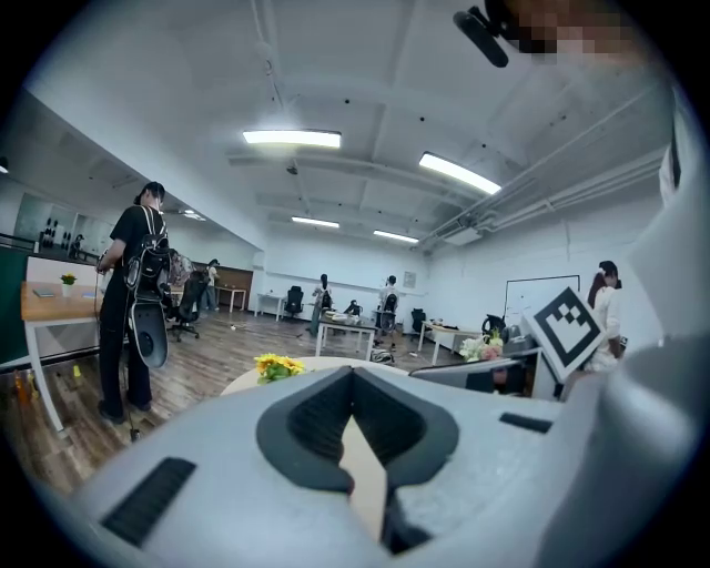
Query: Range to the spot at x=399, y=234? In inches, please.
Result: 153in from the camera.
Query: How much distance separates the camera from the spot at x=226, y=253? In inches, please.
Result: Looks like 174in.
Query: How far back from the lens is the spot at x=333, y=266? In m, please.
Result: 4.96m, roughly.
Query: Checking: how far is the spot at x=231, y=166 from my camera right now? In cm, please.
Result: 239cm.
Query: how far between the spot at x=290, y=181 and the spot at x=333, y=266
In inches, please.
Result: Approximately 102in.
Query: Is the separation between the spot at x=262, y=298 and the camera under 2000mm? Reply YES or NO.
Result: NO
